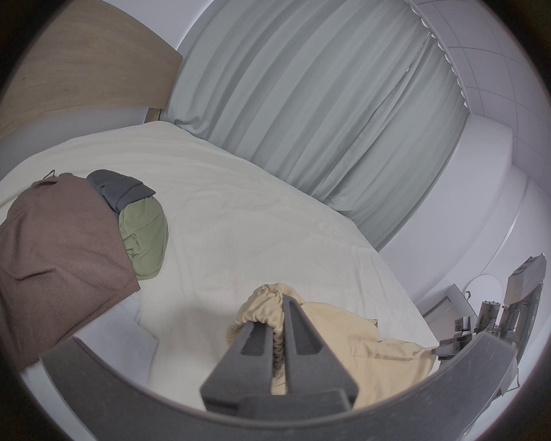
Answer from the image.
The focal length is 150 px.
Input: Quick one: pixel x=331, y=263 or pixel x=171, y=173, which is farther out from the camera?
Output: Pixel x=331, y=263 sits farther back.
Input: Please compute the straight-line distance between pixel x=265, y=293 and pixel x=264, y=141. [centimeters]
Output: Somewhere around 113.9 centimeters.
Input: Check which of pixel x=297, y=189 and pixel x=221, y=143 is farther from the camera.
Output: Pixel x=297, y=189 is the farther one.
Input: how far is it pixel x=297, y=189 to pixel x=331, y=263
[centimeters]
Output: Roughly 80.7 centimeters.
